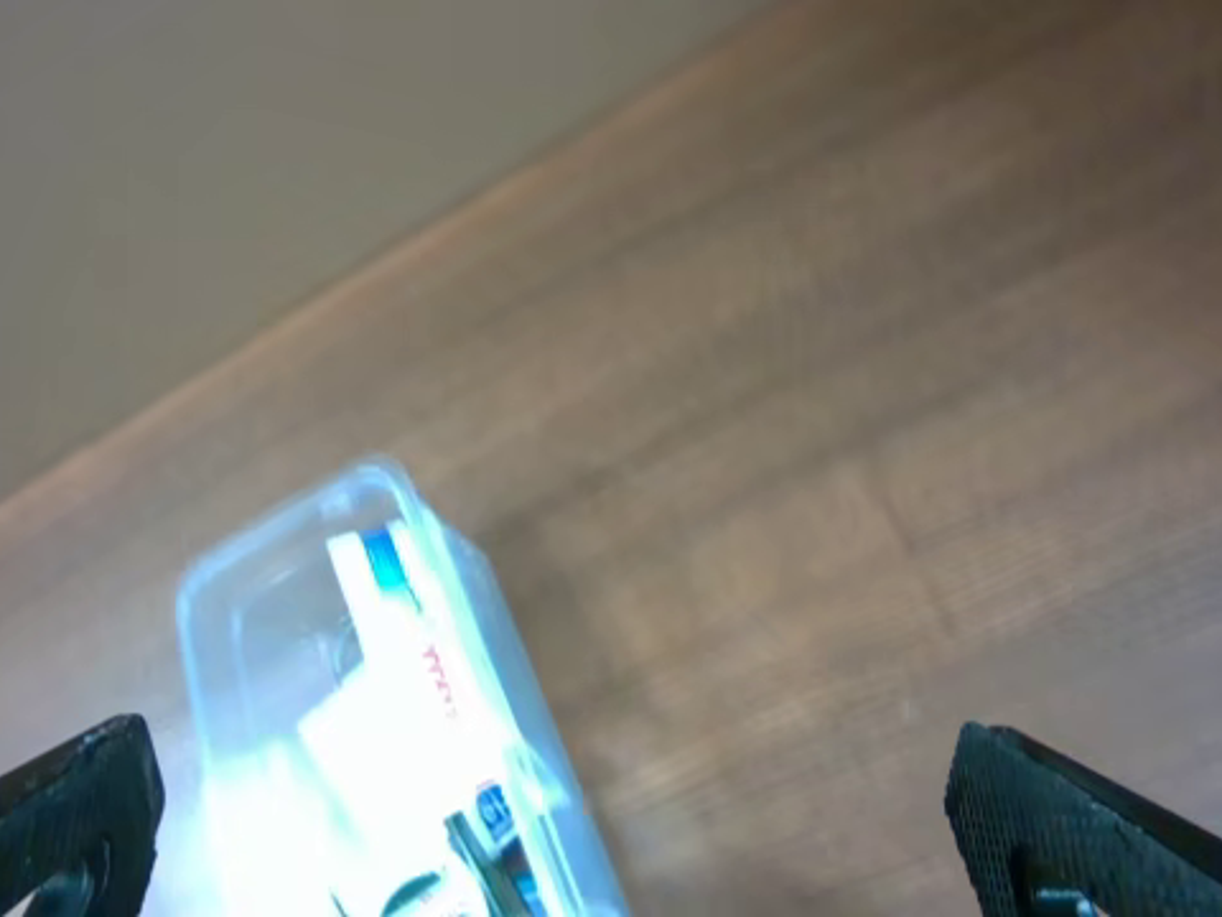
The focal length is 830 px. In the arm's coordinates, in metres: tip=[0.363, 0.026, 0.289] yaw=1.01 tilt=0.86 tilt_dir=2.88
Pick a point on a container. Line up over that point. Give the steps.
Container: at (393, 798)
Going straight down, the gripper lands at: (804, 782)
Error right in the image ≈ -0.172 m
Error up in the image ≈ -0.006 m
Image right, in the arm's axes = (cos(yaw), sin(yaw)) = (cos(1.01), sin(1.01)) = (0.532, 0.847)
Image up, in the arm's axes = (-sin(yaw), cos(yaw)) = (-0.847, 0.532)
Move = error right × image right + error up × image up = -0.172 × (0.532, 0.847) + (-0.006) × (-0.847, 0.532) = (-0.086, -0.149) m
Goal = tip + move = (0.363, 0.026) + (-0.086, -0.149) = (0.277, -0.123) m
Distance to move = √((-0.086)² + (-0.149)²) = 0.172 m
Lined up already (within 0.02 m)? 0.172 ≥ 0.02, so no
